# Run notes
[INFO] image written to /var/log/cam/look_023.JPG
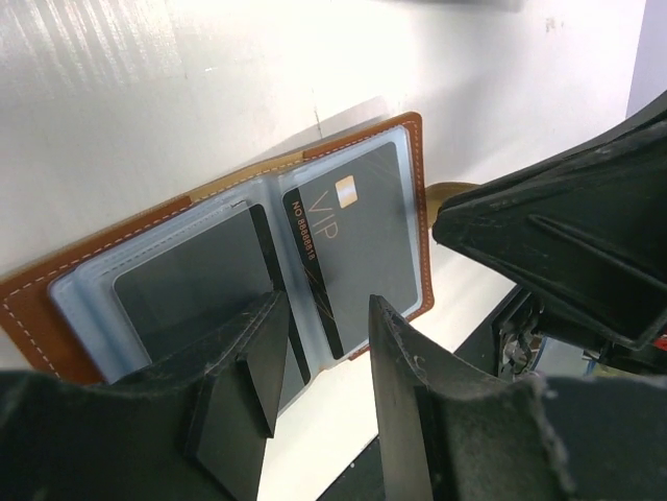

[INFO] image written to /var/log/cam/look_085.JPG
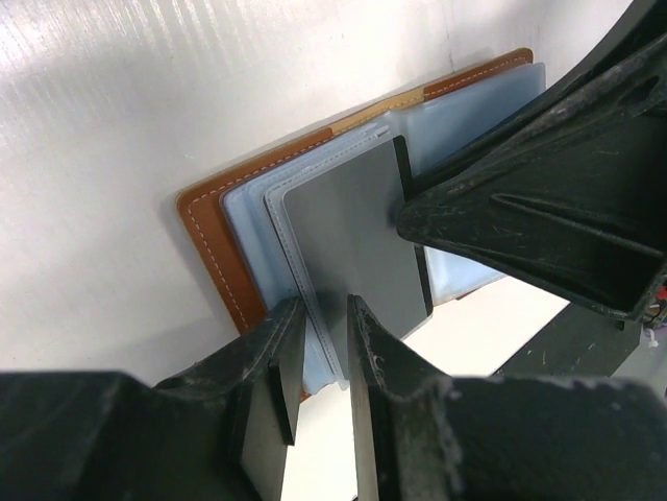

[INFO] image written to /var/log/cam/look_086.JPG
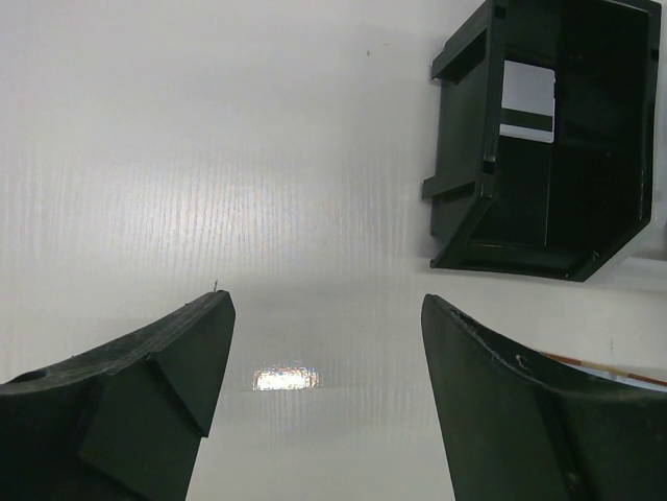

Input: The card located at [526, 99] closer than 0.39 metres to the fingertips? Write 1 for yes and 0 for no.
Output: 1
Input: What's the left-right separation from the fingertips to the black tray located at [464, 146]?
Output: right: 0.083 metres
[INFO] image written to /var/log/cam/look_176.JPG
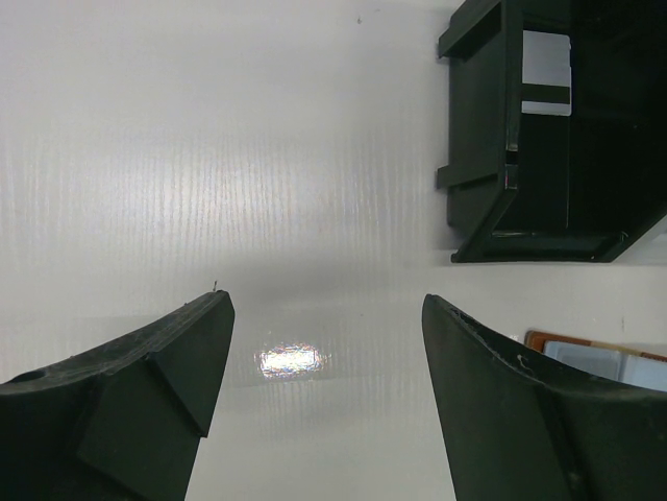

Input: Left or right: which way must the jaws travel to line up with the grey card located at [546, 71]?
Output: right
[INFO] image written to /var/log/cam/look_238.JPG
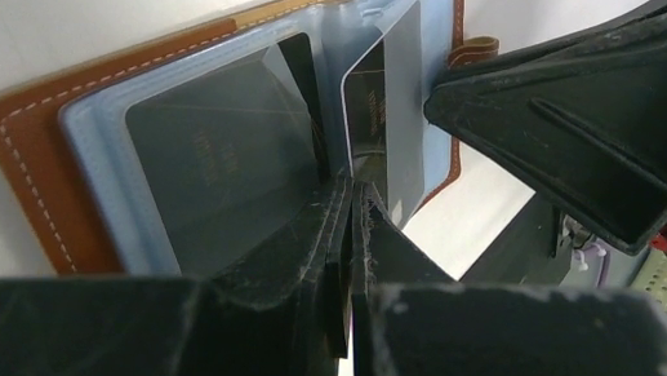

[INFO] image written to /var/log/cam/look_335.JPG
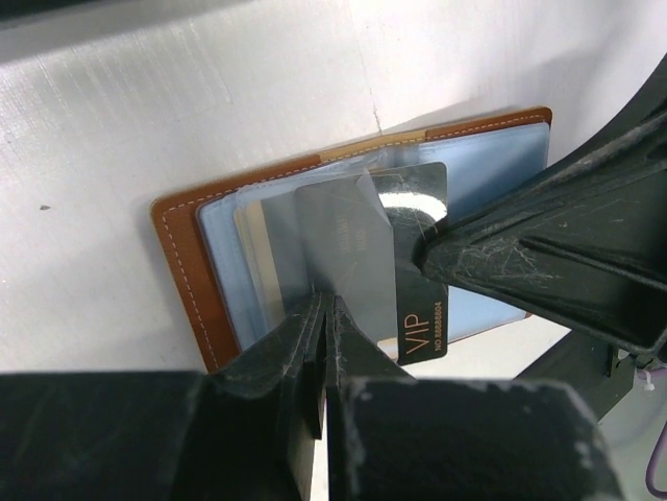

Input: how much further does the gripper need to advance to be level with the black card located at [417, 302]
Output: approx. 0.009 metres
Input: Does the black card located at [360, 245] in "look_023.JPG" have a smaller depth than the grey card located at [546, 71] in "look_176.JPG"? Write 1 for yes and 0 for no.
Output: 1
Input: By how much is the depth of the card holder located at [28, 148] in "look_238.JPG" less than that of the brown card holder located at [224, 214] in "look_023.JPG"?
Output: 0.031 metres
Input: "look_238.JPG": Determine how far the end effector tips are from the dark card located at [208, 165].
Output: approx. 0.043 metres
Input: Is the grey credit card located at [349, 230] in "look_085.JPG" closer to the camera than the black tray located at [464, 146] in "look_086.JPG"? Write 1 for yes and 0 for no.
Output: 1
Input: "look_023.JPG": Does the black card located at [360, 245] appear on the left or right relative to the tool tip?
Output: right
